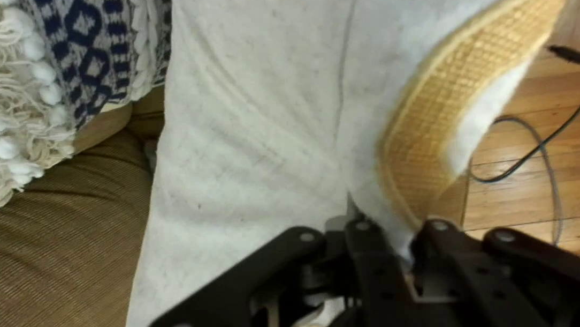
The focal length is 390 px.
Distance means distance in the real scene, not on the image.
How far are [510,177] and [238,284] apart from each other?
1.327 m

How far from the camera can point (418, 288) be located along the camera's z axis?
12.7 centimetres

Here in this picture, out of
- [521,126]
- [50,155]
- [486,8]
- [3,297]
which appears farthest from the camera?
[521,126]

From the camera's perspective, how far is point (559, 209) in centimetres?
126.4

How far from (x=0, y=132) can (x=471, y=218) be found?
131.5cm

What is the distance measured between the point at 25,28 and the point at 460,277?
327 millimetres

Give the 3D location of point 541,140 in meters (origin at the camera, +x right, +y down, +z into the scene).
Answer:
(0.756, -0.070, 1.158)

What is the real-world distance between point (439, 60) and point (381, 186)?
0.045 meters

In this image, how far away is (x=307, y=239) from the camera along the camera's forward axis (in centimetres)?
11.7

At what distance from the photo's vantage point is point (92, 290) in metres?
0.517

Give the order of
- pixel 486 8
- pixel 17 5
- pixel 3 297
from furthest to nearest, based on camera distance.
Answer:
1. pixel 3 297
2. pixel 17 5
3. pixel 486 8

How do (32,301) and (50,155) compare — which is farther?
(32,301)

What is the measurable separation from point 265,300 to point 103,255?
1.614 feet

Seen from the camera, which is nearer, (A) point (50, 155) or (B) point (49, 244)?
(A) point (50, 155)

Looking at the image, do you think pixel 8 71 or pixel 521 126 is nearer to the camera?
pixel 8 71

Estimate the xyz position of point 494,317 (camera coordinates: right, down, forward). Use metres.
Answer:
(0.041, 0.031, 0.077)

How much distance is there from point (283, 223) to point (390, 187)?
55 millimetres

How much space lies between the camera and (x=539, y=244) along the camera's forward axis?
4.48 inches

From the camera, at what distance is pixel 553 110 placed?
1.115m

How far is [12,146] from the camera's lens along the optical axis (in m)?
0.310

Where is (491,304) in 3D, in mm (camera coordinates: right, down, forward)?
(43, 30, 82)

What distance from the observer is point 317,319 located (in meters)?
0.124

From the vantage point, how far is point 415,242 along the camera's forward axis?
12.9 cm
